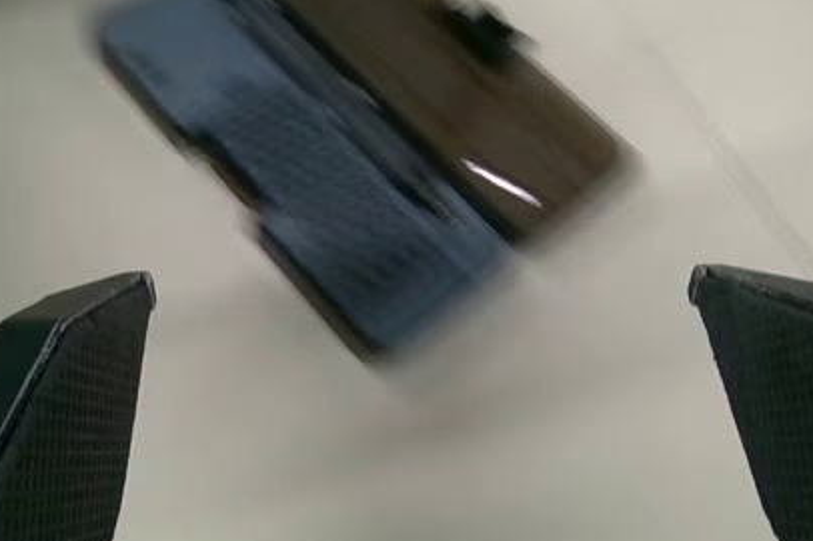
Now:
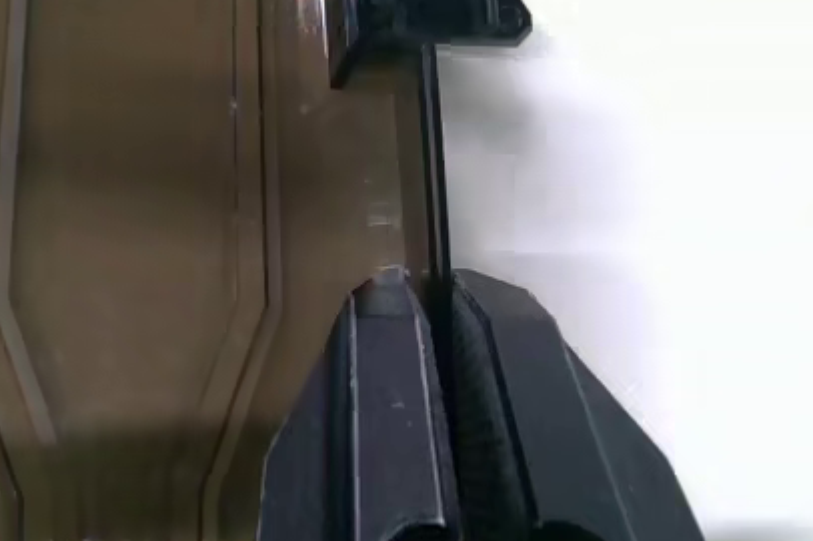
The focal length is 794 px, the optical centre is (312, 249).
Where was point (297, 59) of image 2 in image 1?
[410, 222]
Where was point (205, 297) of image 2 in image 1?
[413, 304]
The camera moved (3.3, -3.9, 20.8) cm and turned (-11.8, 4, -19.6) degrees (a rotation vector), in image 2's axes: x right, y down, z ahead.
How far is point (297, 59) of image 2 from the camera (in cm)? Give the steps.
Same point in image 1: (410, 222)
Lens distortion: small
Corrected for the turn = (410, 222) rotated by (11.8, -4, 19.6) degrees = (388, 85)
Disparity in x = 388 − 297 = 91 px
Pixels from centre = 388 − 312 = 76 px
Depth = (focal length × move right − pixels from centre × move ahead) / disparity = (794 × 3.3 − 76 × 20.8) / 91 = (2620.2 − 1580.8) / 91 = 1039.4 / 91 = 11.4 cm
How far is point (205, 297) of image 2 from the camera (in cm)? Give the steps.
Same point in image 1: (413, 304)
Lens distortion: small
Corrected for the turn = (413, 304) rotated by (11.8, -4, 19.6) degrees = (362, 164)
Disparity in x = 362 − 205 = 157 px
Pixels from centre = 362 − 312 = 50 px
Depth = (focal length × move right − pixels from centre × move ahead) / disparity = (794 × 3.3 − 50 × 20.8) / 157 = (2620.2 − 1040) / 157 = 1580.2 / 157 = 10.1 cm
